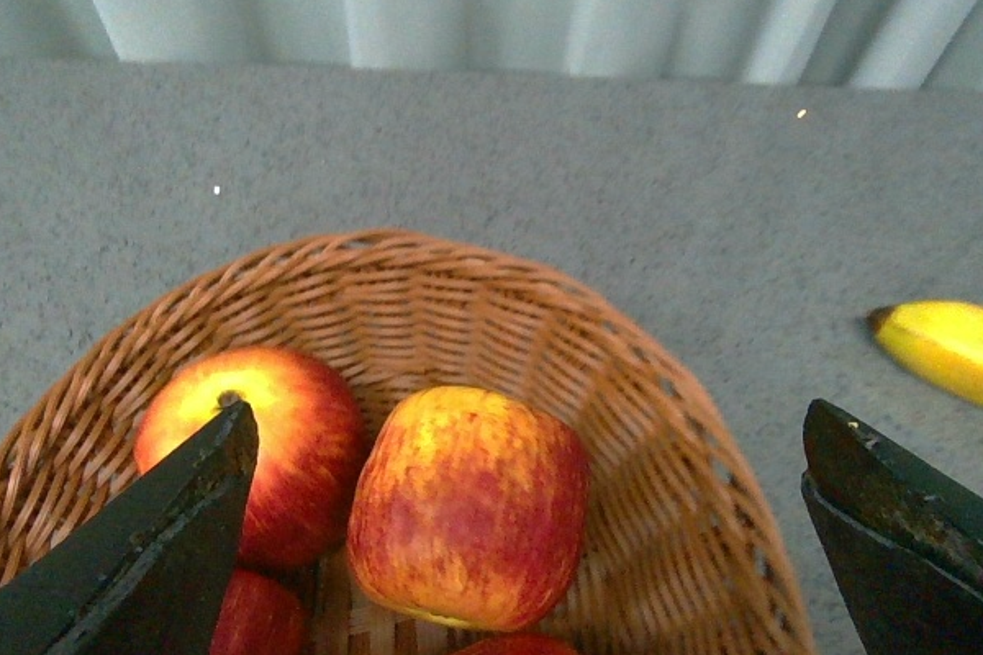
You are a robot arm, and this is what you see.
(1) Is the gap between the fingertips and the apple smaller than 15 centimetres?
Solution: yes
